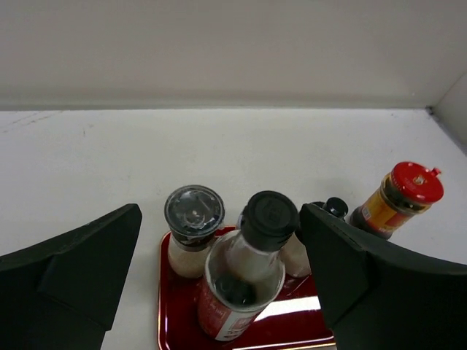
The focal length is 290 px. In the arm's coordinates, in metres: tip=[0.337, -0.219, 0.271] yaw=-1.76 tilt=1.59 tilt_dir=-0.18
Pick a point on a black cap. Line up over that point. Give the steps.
Black cap: pixel (271, 214)
Spot straight below the gripper: (202, 280)
Gap right in the picture ≈ 0.028 m
Gap up in the picture ≈ 0.000 m
Picture right, in the arm's axes = (cos(yaw), sin(yaw)) = (cos(-1.76), sin(-1.76)) = (-0.188, -0.982)
Picture up, in the arm's axes = (-sin(yaw), cos(yaw)) = (0.982, -0.188)
Move = gap right · picture right + gap up · picture up = 0.028 · (-0.188, -0.982) + 0.000 · (0.982, -0.188) = (-0.005, -0.027) m
Goal = tip + move = (0.337, -0.219) + (-0.005, -0.027) = (0.332, -0.246) m
Length of the move = √((-0.005)² + (-0.027)²) = 0.027 m
Lined up before the move (within 0.02 m)? 0.027 ≥ 0.02, so no
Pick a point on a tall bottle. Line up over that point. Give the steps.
Tall bottle: pixel (244, 269)
Spot straight below the gripper: (202, 280)
Gap right in the picture ≈ 0.026 m
Gap up in the picture ≈ -0.004 m
Picture right, in the arm's axes = (cos(yaw), sin(yaw)) = (cos(-1.76), sin(-1.76)) = (-0.188, -0.982)
Picture up, in the arm's axes = (-sin(yaw), cos(yaw)) = (0.982, -0.188)
Move = gap right · picture right + gap up · picture up = 0.026 · (-0.188, -0.982) + (-0.004) · (0.982, -0.188) = (-0.009, -0.025) m
Goal = tip + move = (0.337, -0.219) + (-0.009, -0.025) = (0.328, -0.244) m
Length of the move = √((-0.009)² + (-0.025)²) = 0.027 m
Lined up before the move (within 0.02 m)? 0.027 ≥ 0.02, so no
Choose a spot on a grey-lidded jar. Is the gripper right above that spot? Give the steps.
Grey-lidded jar: pixel (193, 211)
Spot straight below the gripper: (202, 280)
Gap right in the picture ≈ -0.011 m
Gap up in the picture ≈ 0.079 m
Picture right, in the arm's axes = (cos(yaw), sin(yaw)) = (cos(-1.76), sin(-1.76)) = (-0.188, -0.982)
Picture up, in the arm's axes = (-sin(yaw), cos(yaw)) = (0.982, -0.188)
Move = gap right · picture right + gap up · picture up = -0.011 · (-0.188, -0.982) + 0.079 · (0.982, -0.188) = (0.080, -0.004) m
Goal = tip + move = (0.337, -0.219) + (0.080, -0.004) = (0.417, -0.223) m
Length of the move = √(0.080² + (-0.004)²) = 0.080 m
Lined up (within 0.02 m)? 0.080 ≥ 0.02, so no
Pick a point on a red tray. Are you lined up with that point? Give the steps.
Red tray: pixel (290, 324)
Spot straight below the gripper: (202, 280)
Gap right in the picture ≈ 0.128 m
Gap up in the picture ≈ 0.009 m, ignoring height (the point only appears below the landing spot because of the viewpoint)
Picture right, in the arm's axes = (cos(yaw), sin(yaw)) = (cos(-1.76), sin(-1.76)) = (-0.188, -0.982)
Picture up, in the arm's axes = (-sin(yaw), cos(yaw)) = (0.982, -0.188)
Move = gap right · picture right + gap up · picture up = 0.128 · (-0.188, -0.982) + 0.009 · (0.982, -0.188) = (-0.015, -0.127) m
Goal = tip + move = (0.337, -0.219) + (-0.015, -0.127) = (0.322, -0.346) m
Length of the move = √((-0.015)² + (-0.127)²) = 0.128 m
Lined up (within 0.02 m)? 0.128 ≥ 0.02, so no
